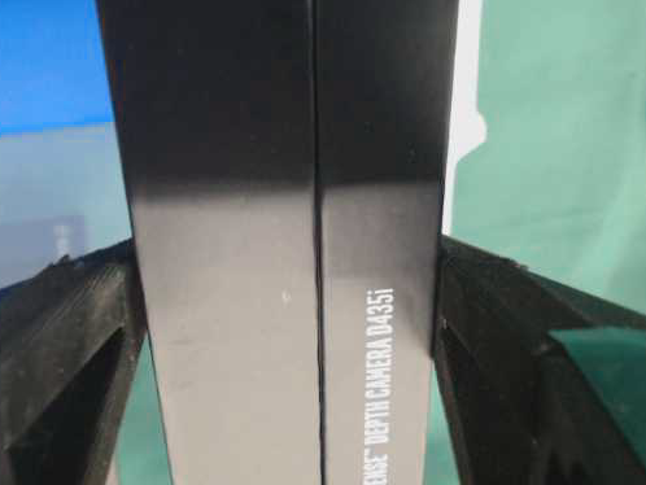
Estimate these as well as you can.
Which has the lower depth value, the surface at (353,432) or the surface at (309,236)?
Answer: surface at (309,236)
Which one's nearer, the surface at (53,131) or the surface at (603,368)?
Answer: surface at (603,368)
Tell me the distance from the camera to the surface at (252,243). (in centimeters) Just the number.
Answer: 13.8
